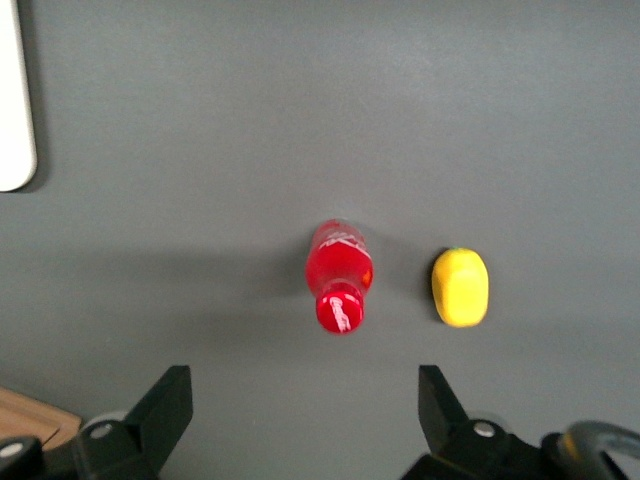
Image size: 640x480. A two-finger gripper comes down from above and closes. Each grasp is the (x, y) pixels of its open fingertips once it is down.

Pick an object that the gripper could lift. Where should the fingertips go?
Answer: [[421, 285], [489, 279]]

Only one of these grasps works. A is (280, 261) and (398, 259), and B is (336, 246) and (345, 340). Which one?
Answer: B

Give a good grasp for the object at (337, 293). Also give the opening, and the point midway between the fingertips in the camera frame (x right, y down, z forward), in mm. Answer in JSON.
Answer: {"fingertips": [[300, 298], [377, 291]], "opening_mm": 50, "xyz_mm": [9, 35, 250]}

